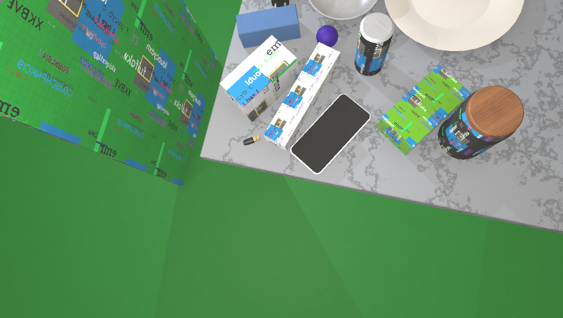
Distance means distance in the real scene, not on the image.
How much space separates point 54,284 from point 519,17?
1.77 meters

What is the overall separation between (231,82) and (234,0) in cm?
124.5

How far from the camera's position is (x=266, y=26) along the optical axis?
0.72m

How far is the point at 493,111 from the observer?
21.47 inches

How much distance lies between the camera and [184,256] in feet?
5.09

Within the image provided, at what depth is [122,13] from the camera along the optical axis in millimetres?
997

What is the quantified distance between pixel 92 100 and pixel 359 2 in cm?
65.5

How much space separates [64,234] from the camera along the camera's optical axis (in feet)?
5.33

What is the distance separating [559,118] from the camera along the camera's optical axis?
2.233 ft

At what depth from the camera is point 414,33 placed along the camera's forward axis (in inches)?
28.53

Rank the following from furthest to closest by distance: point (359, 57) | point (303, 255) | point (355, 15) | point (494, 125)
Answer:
point (303, 255), point (355, 15), point (359, 57), point (494, 125)

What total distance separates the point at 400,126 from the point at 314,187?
0.92 metres

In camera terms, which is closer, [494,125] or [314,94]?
[494,125]

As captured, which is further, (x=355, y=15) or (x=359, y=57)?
(x=355, y=15)

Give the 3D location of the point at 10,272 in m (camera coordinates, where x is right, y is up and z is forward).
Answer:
(-1.099, -0.460, 1.618)

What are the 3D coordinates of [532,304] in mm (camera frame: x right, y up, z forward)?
(880, -510, 1381)

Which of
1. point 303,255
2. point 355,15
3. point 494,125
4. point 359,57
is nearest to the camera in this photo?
point 494,125

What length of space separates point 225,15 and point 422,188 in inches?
53.92

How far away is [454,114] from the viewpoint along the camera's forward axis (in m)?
0.61

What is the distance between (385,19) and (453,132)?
205mm

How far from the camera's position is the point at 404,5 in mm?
746

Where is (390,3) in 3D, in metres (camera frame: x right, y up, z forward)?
(0.207, 0.295, 0.743)
